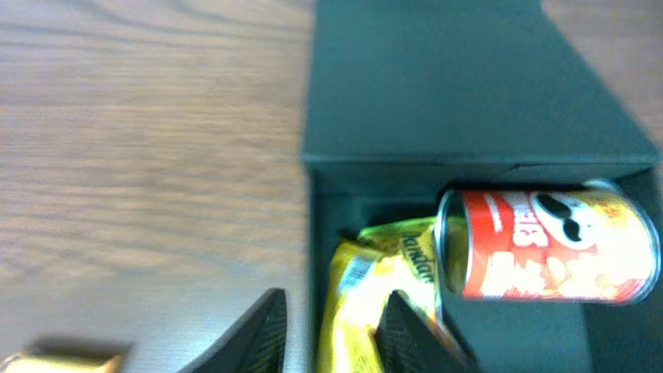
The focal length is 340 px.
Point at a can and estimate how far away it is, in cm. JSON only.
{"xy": [535, 245], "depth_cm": 18.4}
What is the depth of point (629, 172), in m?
0.196
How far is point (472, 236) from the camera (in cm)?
18.6
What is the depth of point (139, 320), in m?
0.246
